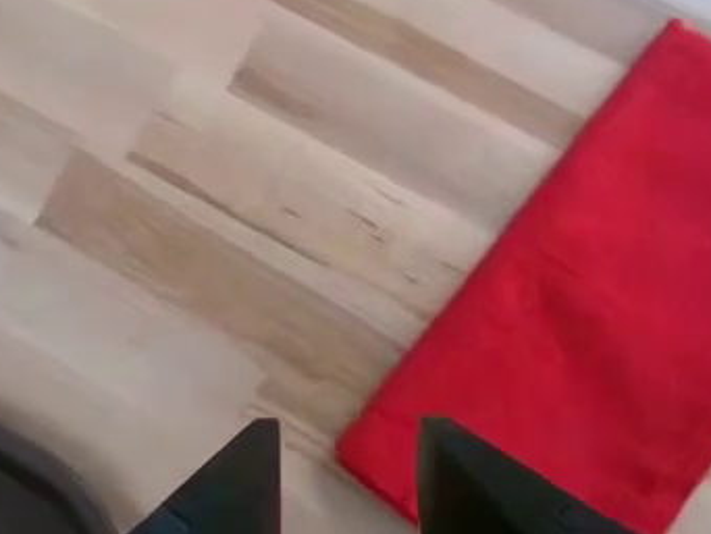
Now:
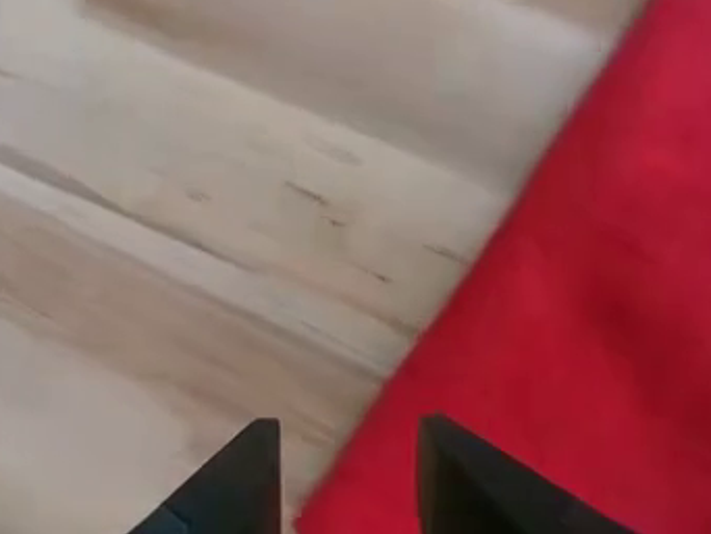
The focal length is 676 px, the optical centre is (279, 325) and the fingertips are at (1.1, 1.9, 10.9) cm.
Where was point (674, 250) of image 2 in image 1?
[597, 278]
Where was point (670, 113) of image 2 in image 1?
[596, 195]
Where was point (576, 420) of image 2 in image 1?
[532, 383]
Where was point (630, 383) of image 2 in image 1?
[567, 360]
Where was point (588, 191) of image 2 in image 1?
[546, 236]
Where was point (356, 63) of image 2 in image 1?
[406, 144]
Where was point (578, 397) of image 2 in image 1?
[534, 368]
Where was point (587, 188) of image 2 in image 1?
[545, 234]
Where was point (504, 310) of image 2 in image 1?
[488, 308]
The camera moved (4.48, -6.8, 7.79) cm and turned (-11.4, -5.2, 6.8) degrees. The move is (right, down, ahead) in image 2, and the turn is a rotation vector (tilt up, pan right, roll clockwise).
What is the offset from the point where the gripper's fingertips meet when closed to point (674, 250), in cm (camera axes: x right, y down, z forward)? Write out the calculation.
In image 1: (597, 278)
Lens distortion: small
Corrected for the turn = (597, 278) rotated by (11.4, 5.2, -6.8) degrees = (674, 88)
Shift in y = 88 - 250 = -162 px
Pixels from centre = 88 - 325 = -237 px
Depth = (focal length · move down - pixels from centre · move ahead) / shift = (676 · (-6.8) - (-237) · 7.79) / (-162) = (-4596.8 - (-1846.23)) / (-162) = -2750.57 / (-162) = 17.0 cm
Right of the camera = (x - centre x) · depth / focal length = (674 - 279) · 17.0 / 676 = 9.9 cm
Down from the camera = (y - centre y) · depth / focal length = (250 - 325) · 17.0 / 676 = -1.9 cm
From the fingertips = (right, down, depth) - fingertips = (9.9, -1.9, 17.0) - (1.1, 1.9, 10.9) = (8.8, -3.8, 6.1) cm
Between the fingers? no
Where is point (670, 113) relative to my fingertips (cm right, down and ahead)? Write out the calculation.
In image 1: (596, 195)
Lens distortion: small
Corrected for the turn = (596, 195) rotated by (11.4, 5.2, -6.8) degrees = (671, -9)
Shift in y = -9 - 113 = -122 px
Pixels from centre = -9 - 325 = -334 px
Depth = (focal length · move down - pixels from centre · move ahead) / shift = (676 · (-6.8) - (-334) · 7.79) / (-122) = (-4596.8 - (-2601.86)) / (-122) = -1994.94 / (-122) = 16.4 cm
Right of the camera = (x - centre x) · depth / focal length = (670 - 279) · 16.4 / 676 = 9.5 cm
Down from the camera = (y - centre y) · depth / focal length = (113 - 325) · 16.4 / 676 = -5.1 cm
From the fingertips = (right, down, depth) - fingertips = (9.5, -5.1, 16.4) - (1.1, 1.9, 10.9) = (8.4, -7.0, 5.5) cm
Between the fingers? no
